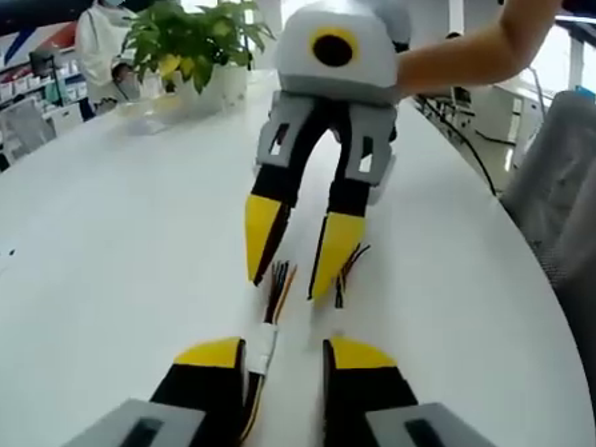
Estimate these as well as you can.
- In this image, which is closer: pixel (327, 252) or the table @ (64, 278)?
- Pixel (327, 252).
- Give the depth of pixel (370, 51) relative to the camera. Give it in cm.
- Roughly 13.0 centimeters.
- how far is it the table @ (64, 278) to pixel (468, 266)
Give it in cm.
- Roughly 36.7 centimeters.
- depth from camera for pixel (458, 119)
Give it in cm.
- Roughly 294.2 centimeters.
- I'd like to know which is nearer the camera: pixel (374, 22) or pixel (515, 308).
- Pixel (374, 22).
- Which is nearer to the camera, would you say: pixel (468, 266) or pixel (278, 323)?
- Pixel (278, 323).
- What is the true 3D distance from pixel (370, 51) to pixel (327, 252)? Give it in cm.
- Roughly 11.3 centimeters.
